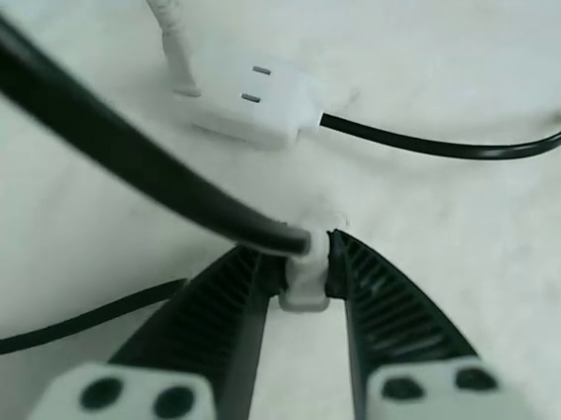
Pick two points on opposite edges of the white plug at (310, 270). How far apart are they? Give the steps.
Real size ≈ 1.1 cm
Endpoints: (285, 270), (327, 270)
Apparent size = 327 − 285 = 42 px
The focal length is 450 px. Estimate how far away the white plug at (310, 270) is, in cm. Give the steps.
Depth = focal length × real size ÷ apparent size = 450 × 1.1 ÷ 42 = 11.8 cm
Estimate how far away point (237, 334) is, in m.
0.092
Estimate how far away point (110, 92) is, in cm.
16.9
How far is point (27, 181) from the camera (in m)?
0.156
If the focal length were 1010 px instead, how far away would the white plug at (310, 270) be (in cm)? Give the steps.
Depth = focal length × real size ÷ apparent size = 1010 × 1.1 ÷ 42 = 26.5 cm
